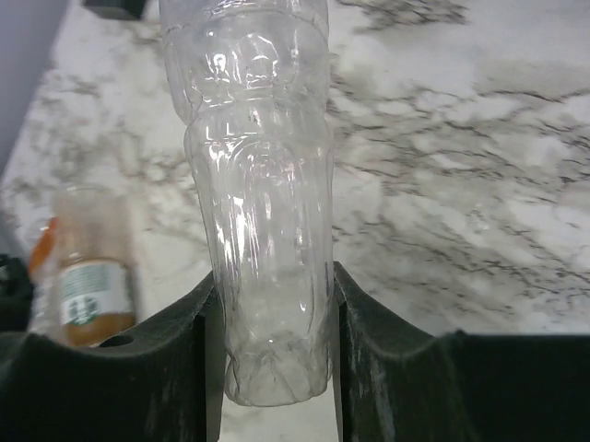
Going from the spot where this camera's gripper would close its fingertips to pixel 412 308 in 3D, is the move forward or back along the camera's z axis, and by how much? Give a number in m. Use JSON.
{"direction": "forward", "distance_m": 0.049}

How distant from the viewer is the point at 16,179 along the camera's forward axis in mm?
516

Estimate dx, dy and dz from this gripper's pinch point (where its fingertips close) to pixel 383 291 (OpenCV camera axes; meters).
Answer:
(0.055, 0.020, 0.059)

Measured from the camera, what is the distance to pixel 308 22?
0.351 feet

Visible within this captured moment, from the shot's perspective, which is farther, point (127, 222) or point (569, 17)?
point (127, 222)

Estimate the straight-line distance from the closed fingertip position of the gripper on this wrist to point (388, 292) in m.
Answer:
0.08

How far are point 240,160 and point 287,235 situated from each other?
2.4 centimetres

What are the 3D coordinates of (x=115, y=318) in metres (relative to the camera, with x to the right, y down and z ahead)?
(-0.151, 0.078, 0.297)

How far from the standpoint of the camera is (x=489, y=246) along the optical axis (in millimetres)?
183

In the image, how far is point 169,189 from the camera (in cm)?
32.6

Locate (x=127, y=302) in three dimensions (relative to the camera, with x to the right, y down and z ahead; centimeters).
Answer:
(-14.8, 6.9, 31.2)

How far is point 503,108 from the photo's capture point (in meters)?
0.19

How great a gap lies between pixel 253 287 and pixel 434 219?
13.2 cm

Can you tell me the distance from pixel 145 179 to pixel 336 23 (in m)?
0.22

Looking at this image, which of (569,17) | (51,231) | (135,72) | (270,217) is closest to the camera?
(270,217)

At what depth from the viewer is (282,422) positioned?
0.23 m

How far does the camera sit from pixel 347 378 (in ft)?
0.27

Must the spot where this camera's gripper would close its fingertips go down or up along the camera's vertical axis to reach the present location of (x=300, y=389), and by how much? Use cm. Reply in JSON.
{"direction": "down", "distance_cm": 3.0}

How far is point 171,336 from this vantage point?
76 millimetres

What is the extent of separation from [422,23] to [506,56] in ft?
0.18

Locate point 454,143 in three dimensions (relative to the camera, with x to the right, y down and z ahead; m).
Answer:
(0.087, -0.045, 0.199)

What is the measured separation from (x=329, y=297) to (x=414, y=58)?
174 millimetres

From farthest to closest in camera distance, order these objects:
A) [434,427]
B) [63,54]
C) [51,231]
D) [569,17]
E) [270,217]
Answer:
[63,54]
[51,231]
[569,17]
[270,217]
[434,427]

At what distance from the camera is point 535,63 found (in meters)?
0.18

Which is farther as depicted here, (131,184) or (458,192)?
(131,184)

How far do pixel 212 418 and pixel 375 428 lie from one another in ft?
0.16

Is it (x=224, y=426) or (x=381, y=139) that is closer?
(x=224, y=426)
